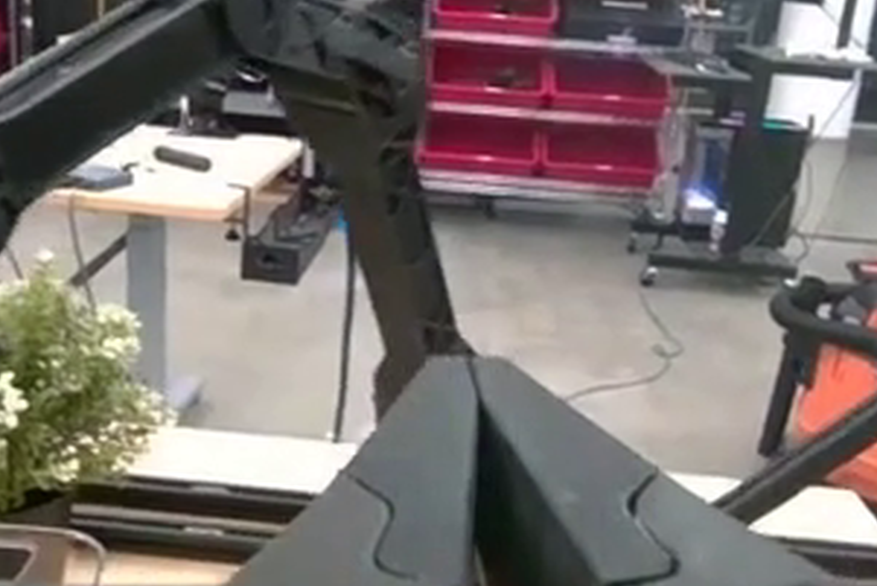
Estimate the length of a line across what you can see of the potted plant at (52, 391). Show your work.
Real size ≈ 16.2 cm
Opposite edges: (39, 258), (65, 507)
Apparent size = sqrt((65 - 39)^2 + (507 - 258)^2) = 250 px
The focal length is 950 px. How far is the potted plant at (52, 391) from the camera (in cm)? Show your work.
Depth = focal length * real size / apparent size = 950 * 16.2 / 250 = 61.6 cm
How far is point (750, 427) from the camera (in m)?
2.811
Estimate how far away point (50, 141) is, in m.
0.369
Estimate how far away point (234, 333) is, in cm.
319.3
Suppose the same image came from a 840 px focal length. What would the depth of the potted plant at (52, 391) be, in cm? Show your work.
Depth = focal length * real size / apparent size = 840 * 16.2 / 250 = 54.4 cm
